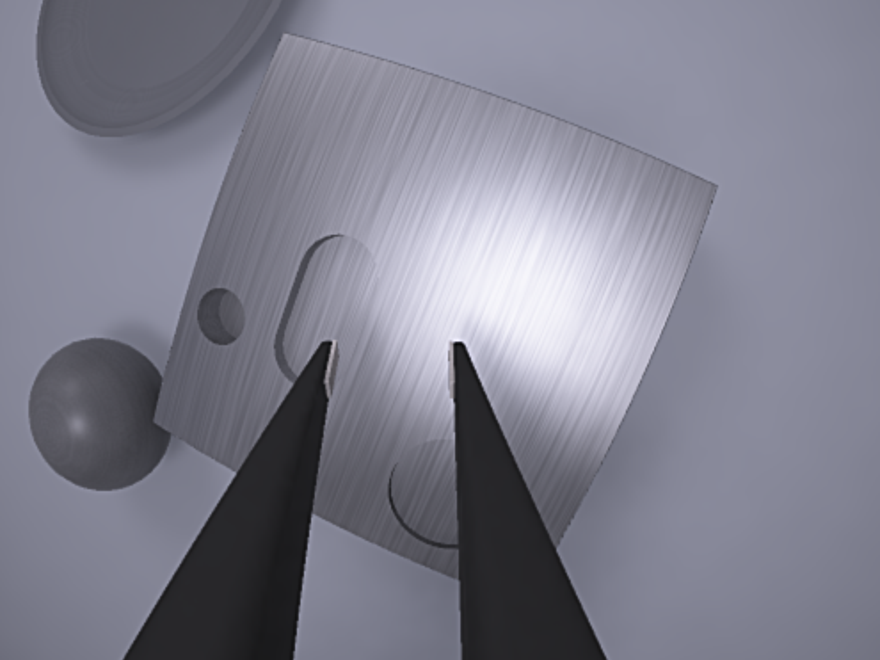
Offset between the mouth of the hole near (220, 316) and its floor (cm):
1.5 cm
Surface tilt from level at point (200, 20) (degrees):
0°
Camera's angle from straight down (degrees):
12°
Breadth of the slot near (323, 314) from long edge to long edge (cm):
2.6 cm
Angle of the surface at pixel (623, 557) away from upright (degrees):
90°
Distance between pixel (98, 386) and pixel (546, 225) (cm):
17.2 cm
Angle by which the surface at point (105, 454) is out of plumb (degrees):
42°
